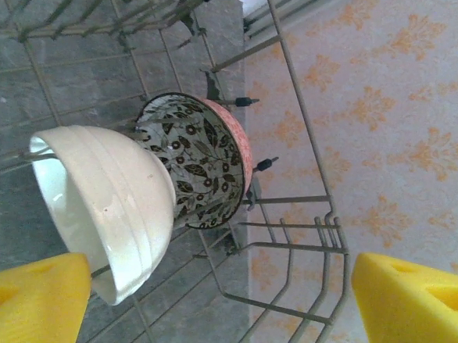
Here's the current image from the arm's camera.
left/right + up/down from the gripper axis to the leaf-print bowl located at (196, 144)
left by 2.2 cm; down by 3.7 cm
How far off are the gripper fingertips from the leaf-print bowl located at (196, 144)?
17.9 cm
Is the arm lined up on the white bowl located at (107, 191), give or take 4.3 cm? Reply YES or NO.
NO
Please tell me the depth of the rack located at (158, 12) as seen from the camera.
37.1 cm
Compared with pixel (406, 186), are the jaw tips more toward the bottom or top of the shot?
bottom
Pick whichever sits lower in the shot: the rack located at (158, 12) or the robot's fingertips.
the robot's fingertips
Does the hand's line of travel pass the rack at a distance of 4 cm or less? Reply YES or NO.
NO
